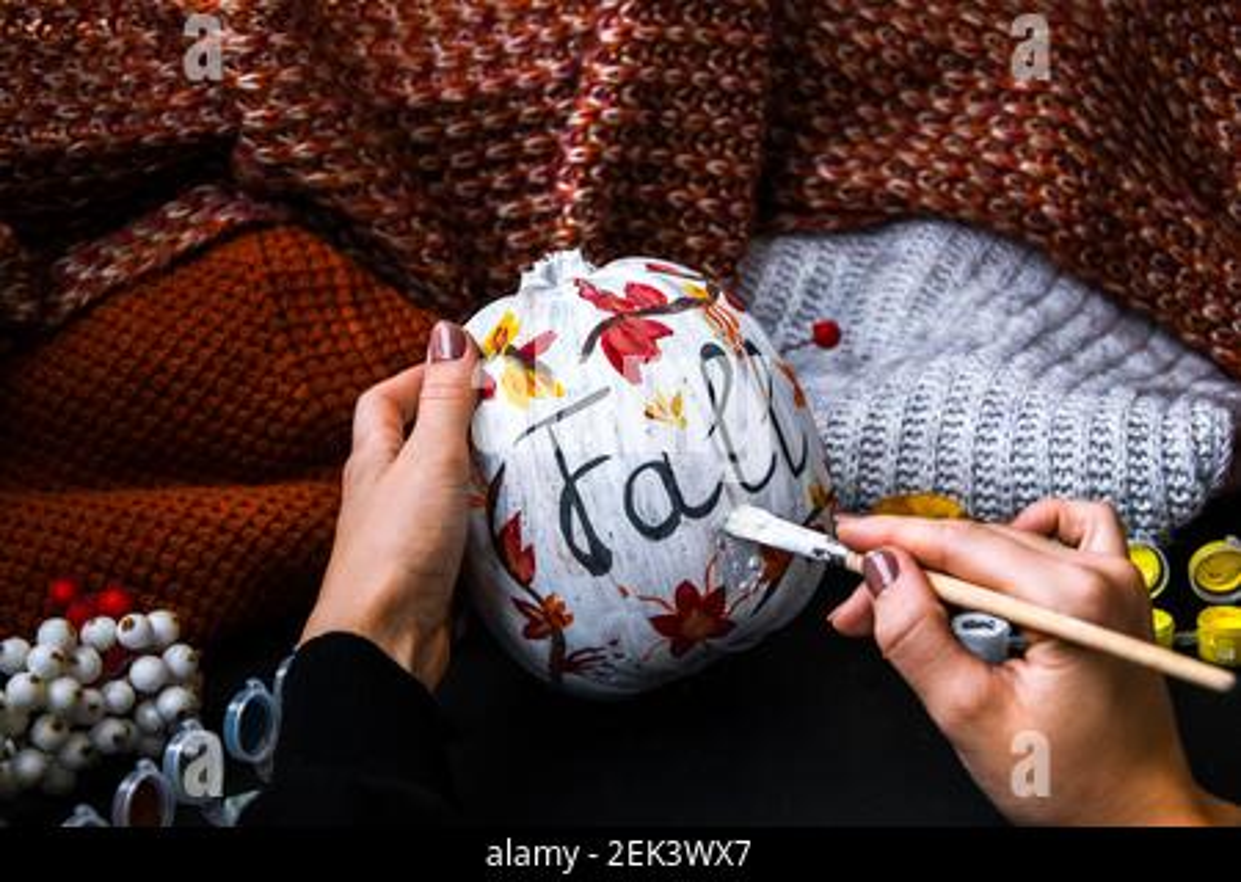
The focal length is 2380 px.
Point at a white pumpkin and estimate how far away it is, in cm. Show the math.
Location: (632, 472)
Edges: (627, 263), (638, 687)
Size in pixels = √((638 - 627)² + (687 - 263)²) = 424 px
Real size ≈ 15.5 cm
Distance = focal length · real size / size in pixels = 2380 · 15.5 / 424 = 87.0 cm
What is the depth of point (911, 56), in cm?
109.5
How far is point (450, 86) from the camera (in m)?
1.046
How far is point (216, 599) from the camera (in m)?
0.950
